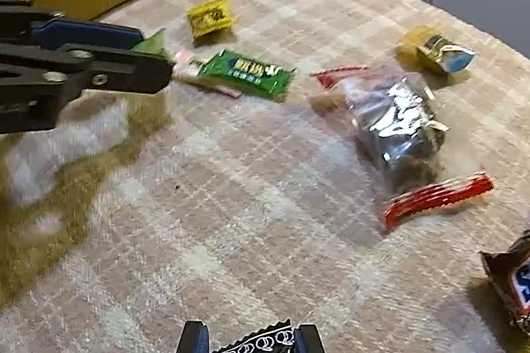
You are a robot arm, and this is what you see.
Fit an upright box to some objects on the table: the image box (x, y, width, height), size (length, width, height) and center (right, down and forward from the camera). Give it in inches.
- clear plastic snack packet: [313, 68, 181, 161], [2.9, 2.4, 1.1], [2.4, -0.9, 6.8] in

